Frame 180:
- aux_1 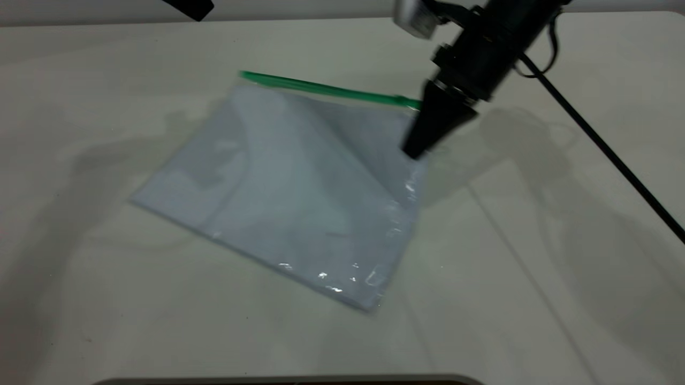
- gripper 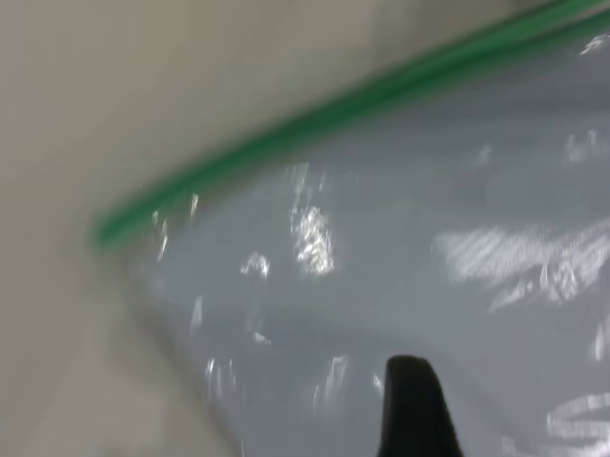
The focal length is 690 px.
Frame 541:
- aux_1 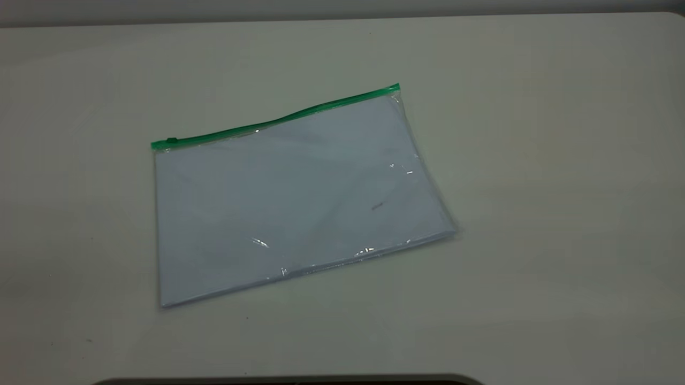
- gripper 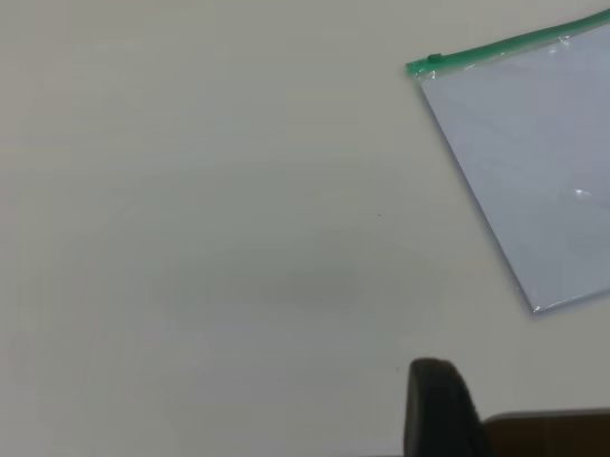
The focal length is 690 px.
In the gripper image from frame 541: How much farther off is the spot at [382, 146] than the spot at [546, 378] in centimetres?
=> The gap is 8 cm.
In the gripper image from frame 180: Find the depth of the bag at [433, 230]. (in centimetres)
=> Estimated at 33 cm.
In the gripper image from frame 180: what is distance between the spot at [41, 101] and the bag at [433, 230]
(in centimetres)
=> Close to 19 cm.
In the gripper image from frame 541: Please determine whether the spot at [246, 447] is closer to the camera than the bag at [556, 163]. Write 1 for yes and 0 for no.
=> 1
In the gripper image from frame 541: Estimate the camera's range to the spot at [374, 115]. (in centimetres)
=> Estimated at 57 cm.
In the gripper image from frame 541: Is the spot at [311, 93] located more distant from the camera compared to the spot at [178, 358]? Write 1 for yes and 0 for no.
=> 1
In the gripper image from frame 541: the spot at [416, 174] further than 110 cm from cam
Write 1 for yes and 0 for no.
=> 0
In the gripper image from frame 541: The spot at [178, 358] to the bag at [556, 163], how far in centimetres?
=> I get 33 cm.
